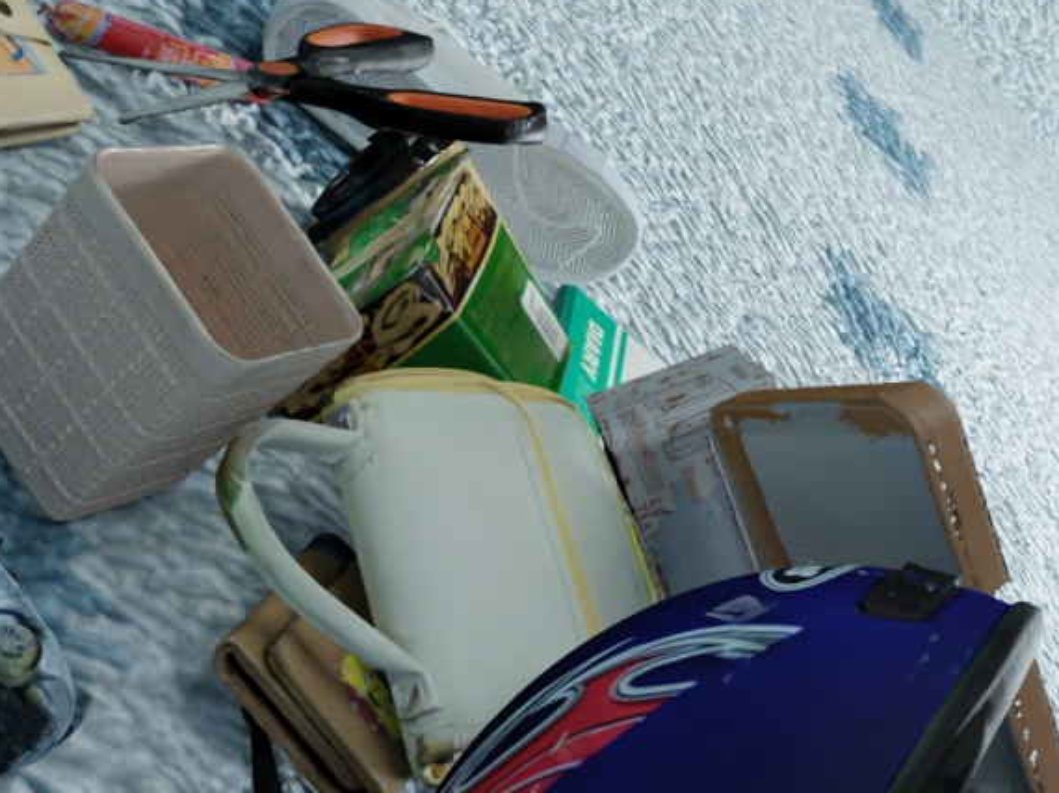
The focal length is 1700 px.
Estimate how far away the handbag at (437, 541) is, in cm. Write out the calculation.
Opposite edges: (252, 422), (490, 721)
Real span across the view ≈ 14.4 cm
Span in pixels = sqrt((490 - 252)^2 + (721 - 422)^2) = 382 px
Depth = focal length * real span / span in pixels = 1700 * 14.4 / 382 = 64.1 cm
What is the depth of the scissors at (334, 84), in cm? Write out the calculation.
Opposite edges: (124, 114), (544, 139)
Real span across the view ≈ 19.6 cm
Span in pixels = sqrt((544 - 124)^2 + (139 - 114)^2) = 421 px
Depth = focal length * real span / span in pixels = 1700 * 19.6 / 421 = 79.1 cm
